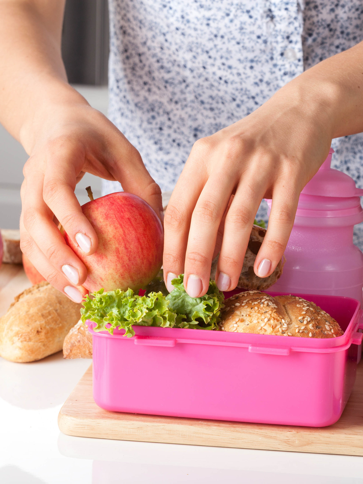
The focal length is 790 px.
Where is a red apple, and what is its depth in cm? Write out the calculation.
Pixel: (122, 243)
Endpoints: (119, 288), (124, 191)
Span in pixels = √((124 − 119)² + (288 − 191)²) = 97 px
True span ≈ 7.4 cm
Depth = focal length × true span ÷ span in pixels = 790 × 7.4 ÷ 97 = 60.3 cm
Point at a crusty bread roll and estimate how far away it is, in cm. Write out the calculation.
Pixel: (277, 316)
Endpoints: (222, 310), (338, 325)
Span in pixels = √((338 − 222)² + (325 − 310)²) = 117 px
True span ≈ 8.5 cm
Depth = focal length × true span ÷ span in pixels = 790 × 8.5 ÷ 117 = 57.4 cm
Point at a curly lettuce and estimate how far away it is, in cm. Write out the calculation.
Pixel: (153, 309)
Endpoints: (81, 311), (223, 306)
Span in pixels = √((223 − 81)² + (311 − 306)²) = 142 px
True span ≈ 10.2 cm
Depth = focal length × true span ÷ span in pixels = 790 × 10.2 ÷ 142 = 56.7 cm
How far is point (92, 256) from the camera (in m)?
0.601
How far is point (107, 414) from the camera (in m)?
0.585
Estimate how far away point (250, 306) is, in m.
0.578
